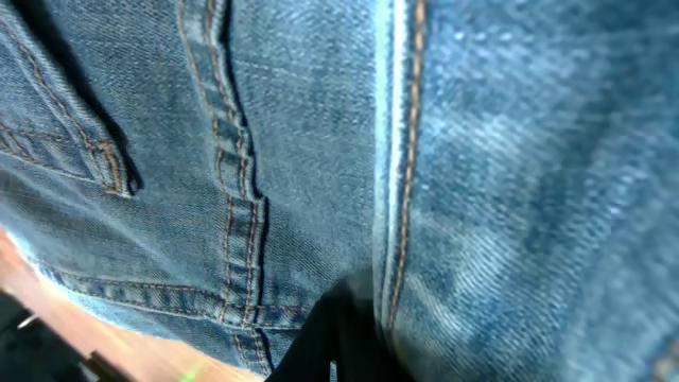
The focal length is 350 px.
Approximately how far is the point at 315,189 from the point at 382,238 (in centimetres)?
1.8

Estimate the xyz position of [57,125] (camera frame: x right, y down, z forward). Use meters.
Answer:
(-0.084, -0.019, 0.102)

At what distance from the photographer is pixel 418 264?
0.067 m

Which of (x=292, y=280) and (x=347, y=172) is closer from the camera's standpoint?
(x=347, y=172)

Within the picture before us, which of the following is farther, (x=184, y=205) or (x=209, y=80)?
(x=184, y=205)

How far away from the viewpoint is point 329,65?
5.9 cm

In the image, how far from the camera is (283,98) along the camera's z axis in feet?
0.220

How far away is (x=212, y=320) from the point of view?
0.122m

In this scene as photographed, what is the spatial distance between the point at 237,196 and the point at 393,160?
44 mm

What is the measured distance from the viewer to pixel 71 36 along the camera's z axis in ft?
0.277

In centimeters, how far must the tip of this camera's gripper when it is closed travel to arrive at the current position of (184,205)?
5.2

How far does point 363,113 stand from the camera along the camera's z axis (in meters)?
0.061

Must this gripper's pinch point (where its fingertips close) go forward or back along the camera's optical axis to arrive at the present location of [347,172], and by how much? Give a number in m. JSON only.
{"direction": "back", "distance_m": 0.026}

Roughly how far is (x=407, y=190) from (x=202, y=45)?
4.9cm

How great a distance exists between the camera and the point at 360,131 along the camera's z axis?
63mm

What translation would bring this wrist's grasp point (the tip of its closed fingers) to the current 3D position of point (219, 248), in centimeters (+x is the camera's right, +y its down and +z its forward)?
(-3.3, -1.8, 0.4)

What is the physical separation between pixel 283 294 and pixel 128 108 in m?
0.064

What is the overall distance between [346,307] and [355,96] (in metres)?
0.051

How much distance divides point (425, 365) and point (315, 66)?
0.064 meters

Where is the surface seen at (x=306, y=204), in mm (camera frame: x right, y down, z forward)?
(-7, 3, 79)

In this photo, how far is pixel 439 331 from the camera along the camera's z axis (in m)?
0.068

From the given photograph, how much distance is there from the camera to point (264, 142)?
76 mm

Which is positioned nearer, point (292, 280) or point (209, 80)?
point (209, 80)

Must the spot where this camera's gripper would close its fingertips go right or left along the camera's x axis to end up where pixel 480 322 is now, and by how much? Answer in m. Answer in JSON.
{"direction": "right", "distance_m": 0.026}

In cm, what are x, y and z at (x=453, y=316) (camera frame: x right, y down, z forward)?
(2.2, 2.4, 6.5)
